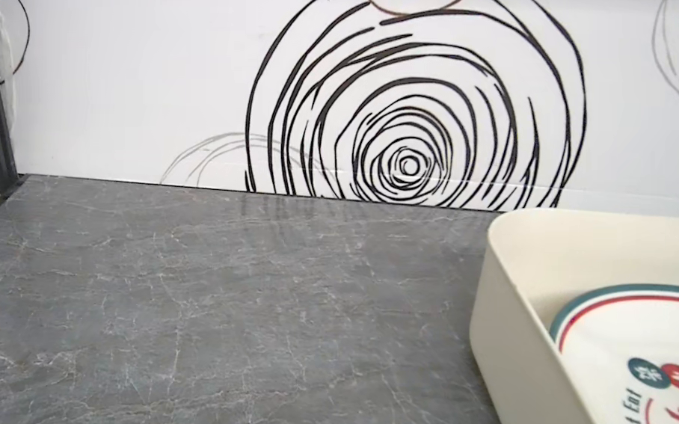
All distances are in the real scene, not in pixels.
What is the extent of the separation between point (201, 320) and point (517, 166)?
14.18 inches

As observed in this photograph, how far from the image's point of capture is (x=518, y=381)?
0.871 feet

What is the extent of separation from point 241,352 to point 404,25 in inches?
12.81

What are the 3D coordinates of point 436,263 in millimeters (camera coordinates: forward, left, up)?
(428, -69, -39)

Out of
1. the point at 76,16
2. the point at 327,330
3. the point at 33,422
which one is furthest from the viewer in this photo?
the point at 76,16

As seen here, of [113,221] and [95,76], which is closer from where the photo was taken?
[113,221]

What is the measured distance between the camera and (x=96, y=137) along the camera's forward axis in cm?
50.2

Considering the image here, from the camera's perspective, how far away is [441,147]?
21.31 inches

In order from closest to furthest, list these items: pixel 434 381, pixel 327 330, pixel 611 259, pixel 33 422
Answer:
pixel 33 422
pixel 434 381
pixel 327 330
pixel 611 259

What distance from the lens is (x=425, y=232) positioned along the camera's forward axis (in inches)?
18.43

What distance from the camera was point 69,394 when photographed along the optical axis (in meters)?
0.255

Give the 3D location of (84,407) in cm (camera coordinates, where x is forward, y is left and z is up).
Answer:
(25.0, 14.0, -10.2)

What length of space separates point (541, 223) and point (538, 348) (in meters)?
0.117

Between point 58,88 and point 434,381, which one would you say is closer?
point 434,381

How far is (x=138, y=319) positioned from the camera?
0.314m

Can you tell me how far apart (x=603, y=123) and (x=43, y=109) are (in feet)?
1.811

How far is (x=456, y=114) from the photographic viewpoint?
530mm

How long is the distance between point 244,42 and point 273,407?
1.090 ft

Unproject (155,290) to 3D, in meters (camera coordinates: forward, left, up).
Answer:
(0.342, 0.133, -0.053)

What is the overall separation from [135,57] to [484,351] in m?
0.394

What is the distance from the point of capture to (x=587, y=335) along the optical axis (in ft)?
1.036

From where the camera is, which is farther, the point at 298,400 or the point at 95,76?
the point at 95,76

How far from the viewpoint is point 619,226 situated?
0.355 meters
